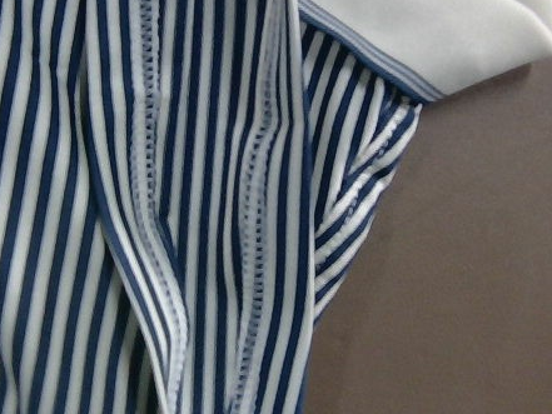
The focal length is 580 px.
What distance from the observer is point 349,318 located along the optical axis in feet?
0.576

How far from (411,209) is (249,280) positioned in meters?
0.053

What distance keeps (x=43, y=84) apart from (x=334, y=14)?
8.6 centimetres

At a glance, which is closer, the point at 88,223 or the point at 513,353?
the point at 88,223

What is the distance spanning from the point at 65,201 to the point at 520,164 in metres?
0.134

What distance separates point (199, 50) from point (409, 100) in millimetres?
63

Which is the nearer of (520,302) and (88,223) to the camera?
(88,223)

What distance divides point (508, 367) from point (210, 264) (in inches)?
3.71

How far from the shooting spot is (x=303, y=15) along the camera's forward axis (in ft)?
0.546

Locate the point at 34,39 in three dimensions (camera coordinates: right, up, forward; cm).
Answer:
(-6.8, 4.7, 15.7)

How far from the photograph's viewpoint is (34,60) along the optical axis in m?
0.157

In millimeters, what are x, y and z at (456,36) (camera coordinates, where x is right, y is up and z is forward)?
(51, 49, 166)

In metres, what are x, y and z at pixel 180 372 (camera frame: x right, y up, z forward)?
(-0.027, -0.046, 0.163)

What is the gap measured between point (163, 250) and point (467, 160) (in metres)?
0.094

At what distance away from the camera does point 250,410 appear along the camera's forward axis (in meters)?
0.165

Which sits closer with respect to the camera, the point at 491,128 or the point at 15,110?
the point at 15,110

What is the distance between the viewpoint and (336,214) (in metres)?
0.171

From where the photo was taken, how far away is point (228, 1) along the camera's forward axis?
0.532 ft

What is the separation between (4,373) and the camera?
0.162 meters

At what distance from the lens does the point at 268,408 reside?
16.6 cm

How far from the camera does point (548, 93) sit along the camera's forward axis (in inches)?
7.02
